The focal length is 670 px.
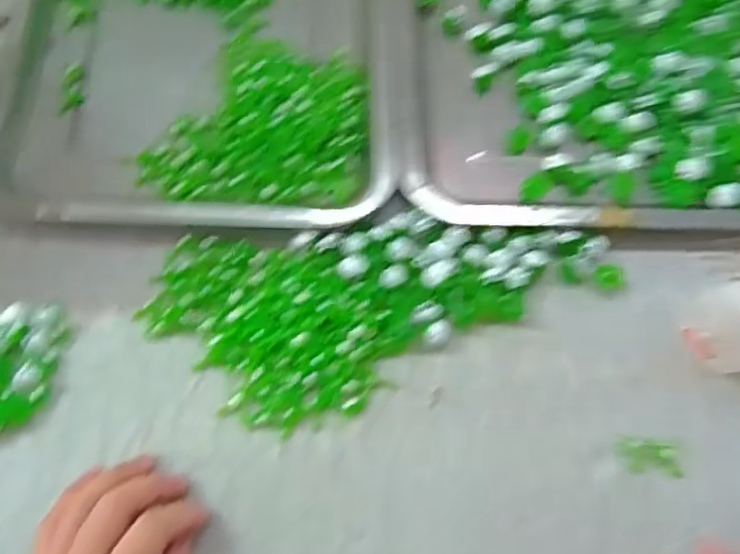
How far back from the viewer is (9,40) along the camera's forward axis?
1.424 ft

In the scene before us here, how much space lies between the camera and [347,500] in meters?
0.364

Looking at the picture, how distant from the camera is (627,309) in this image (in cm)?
42.1

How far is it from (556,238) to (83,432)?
0.292 metres

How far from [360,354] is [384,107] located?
161 mm

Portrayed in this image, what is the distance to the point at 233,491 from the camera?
1.180ft

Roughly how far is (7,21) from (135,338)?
25.4cm

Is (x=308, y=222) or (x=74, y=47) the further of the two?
(x=74, y=47)

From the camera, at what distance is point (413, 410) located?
38.2 centimetres

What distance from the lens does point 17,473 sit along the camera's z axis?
0.351 m

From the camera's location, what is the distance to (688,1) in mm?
485

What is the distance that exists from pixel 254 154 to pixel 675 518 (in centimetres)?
30.9

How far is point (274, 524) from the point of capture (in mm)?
357

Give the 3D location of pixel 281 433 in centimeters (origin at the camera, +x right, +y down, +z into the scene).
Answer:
(-4.9, 8.4, 37.2)

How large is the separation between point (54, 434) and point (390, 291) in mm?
203

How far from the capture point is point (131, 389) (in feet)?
1.213

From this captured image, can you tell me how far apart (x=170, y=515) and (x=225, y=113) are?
24.2 centimetres

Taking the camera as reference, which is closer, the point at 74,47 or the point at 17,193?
the point at 17,193

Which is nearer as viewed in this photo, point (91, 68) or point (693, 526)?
point (693, 526)

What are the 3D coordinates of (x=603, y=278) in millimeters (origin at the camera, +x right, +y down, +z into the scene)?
(136, 0, 418)

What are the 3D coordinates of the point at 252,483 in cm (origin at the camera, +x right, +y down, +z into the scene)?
(-6.3, 10.8, 36.3)
